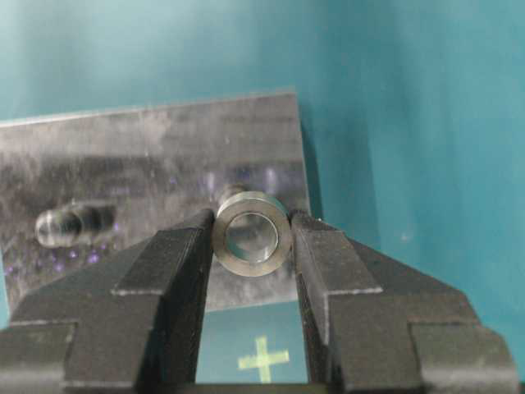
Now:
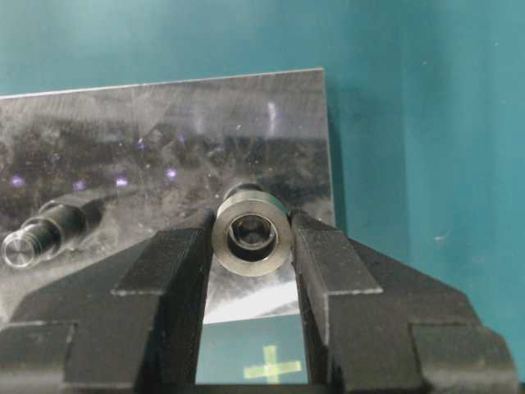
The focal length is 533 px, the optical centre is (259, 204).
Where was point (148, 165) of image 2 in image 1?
[153, 174]
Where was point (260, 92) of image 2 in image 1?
[244, 113]
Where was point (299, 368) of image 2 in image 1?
[287, 359]
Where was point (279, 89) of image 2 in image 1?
[259, 110]
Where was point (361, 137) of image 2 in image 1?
[332, 151]
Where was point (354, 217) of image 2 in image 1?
[330, 220]
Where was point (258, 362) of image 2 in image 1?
[251, 353]
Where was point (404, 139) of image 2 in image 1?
[369, 152]
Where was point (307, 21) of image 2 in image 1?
[283, 57]
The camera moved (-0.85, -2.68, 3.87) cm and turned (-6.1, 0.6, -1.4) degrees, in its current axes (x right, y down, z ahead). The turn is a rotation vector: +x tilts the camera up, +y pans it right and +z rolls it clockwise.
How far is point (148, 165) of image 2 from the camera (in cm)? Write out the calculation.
In image 1: (153, 174)
Lens distortion: small
With the camera's turn undone = (153, 174) rotated by (6.1, -0.6, 1.4) degrees = (147, 114)
Disparity in y = 114 - 165 = -51 px
Pixels from centre = 114 - 204 = -90 px
Depth = (focal length · move down - pixels from centre · move ahead) / disparity = (533 · (-2.68) - (-90) · 3.87) / (-51) = (-1428.44 - (-348.3)) / (-51) = -1080.14 / (-51) = 21.2 cm
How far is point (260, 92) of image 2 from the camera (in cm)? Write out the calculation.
In image 1: (244, 113)
Lens distortion: small
With the camera's turn undone = (244, 113) rotated by (6.1, -0.6, 1.4) degrees = (241, 53)
Disparity in y = 53 - 92 = -39 px
Pixels from centre = 53 - 204 = -151 px
Depth = (focal length · move down - pixels from centre · move ahead) / disparity = (533 · (-2.68) - (-151) · 3.87) / (-39) = (-1428.44 - (-584.37)) / (-39) = -844.07 / (-39) = 21.6 cm
